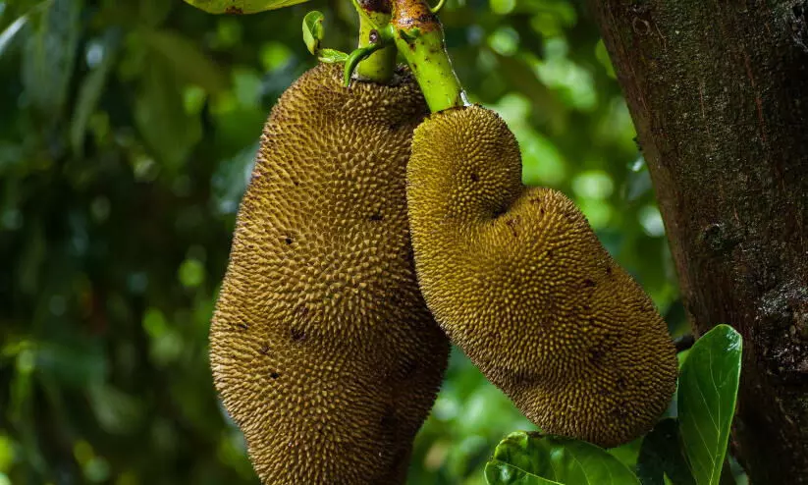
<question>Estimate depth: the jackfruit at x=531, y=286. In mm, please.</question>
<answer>1219 mm</answer>
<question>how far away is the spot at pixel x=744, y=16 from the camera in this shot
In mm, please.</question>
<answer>1217 mm</answer>
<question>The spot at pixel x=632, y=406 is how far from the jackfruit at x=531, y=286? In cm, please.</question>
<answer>14.4 cm</answer>
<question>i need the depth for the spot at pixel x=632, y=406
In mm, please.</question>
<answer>1215 mm</answer>
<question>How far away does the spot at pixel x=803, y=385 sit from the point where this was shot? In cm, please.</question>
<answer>122.8 cm</answer>
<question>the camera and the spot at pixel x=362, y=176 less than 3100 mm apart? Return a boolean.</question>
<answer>True</answer>
